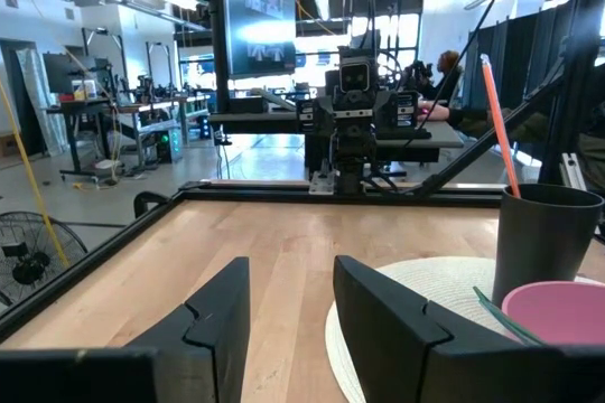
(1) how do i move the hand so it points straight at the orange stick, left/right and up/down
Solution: Right: 0.24 metres, up: 0.03 metres
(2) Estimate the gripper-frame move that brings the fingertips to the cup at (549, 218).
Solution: Right: 0.25 metres, down: 0.07 metres, forward: 0.20 metres
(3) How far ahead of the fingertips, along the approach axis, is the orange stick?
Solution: 0.29 metres
